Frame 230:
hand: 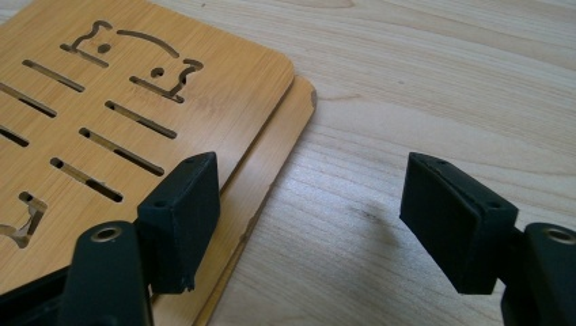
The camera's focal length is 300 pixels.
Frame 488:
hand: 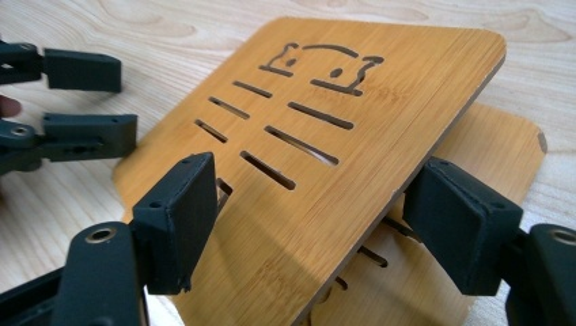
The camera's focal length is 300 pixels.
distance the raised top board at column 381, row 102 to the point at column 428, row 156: 25 mm.
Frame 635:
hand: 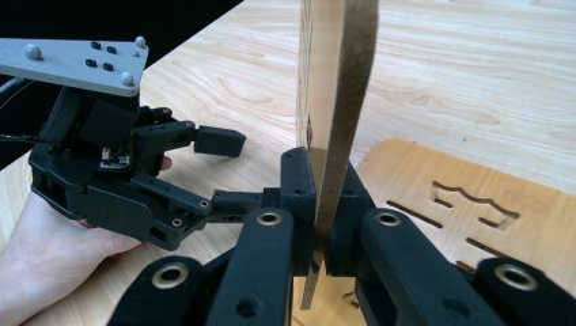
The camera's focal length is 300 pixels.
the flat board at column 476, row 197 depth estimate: 172 mm.
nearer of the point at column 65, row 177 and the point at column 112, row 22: The point at column 65, row 177.
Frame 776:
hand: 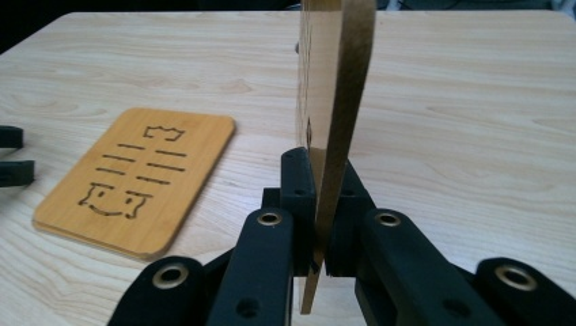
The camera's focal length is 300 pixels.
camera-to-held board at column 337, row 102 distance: 52 mm.
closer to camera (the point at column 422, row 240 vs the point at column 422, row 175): The point at column 422, row 240.
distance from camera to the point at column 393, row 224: 72 mm.
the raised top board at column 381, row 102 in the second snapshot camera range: 98 mm.
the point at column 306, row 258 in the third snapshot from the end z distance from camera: 79 mm.
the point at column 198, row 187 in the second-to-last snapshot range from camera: 254 mm.
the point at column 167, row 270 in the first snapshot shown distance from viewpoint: 66 mm.
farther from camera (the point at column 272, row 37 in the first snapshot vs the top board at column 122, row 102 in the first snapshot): The point at column 272, row 37 in the first snapshot.
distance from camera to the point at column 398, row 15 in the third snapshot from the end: 177 mm.
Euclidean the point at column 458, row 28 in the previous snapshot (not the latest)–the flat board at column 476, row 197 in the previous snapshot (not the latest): 206 mm.
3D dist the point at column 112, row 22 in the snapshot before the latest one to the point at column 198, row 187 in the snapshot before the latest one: 529 mm.
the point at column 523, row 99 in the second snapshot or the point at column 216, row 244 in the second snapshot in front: The point at column 216, row 244 in the second snapshot.
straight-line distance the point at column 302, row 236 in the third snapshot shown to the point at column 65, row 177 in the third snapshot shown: 135 mm.
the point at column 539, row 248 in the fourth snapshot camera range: 171 mm.
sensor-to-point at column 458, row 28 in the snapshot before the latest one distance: 294 mm.
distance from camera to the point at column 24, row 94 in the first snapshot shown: 130 mm.
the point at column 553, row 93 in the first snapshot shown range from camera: 141 mm.
